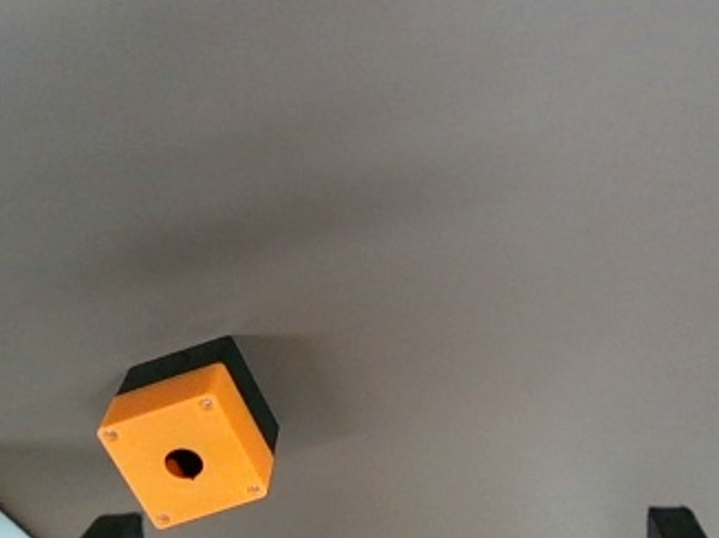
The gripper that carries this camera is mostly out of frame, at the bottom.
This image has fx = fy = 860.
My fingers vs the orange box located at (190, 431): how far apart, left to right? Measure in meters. For the orange box located at (190, 431): 0.132 m left.
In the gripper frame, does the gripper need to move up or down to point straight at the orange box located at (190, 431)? To aim directly at the orange box located at (190, 431), the end effector must shift, in its own frame, down.
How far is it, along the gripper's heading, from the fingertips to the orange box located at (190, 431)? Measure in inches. About 11.9 in.
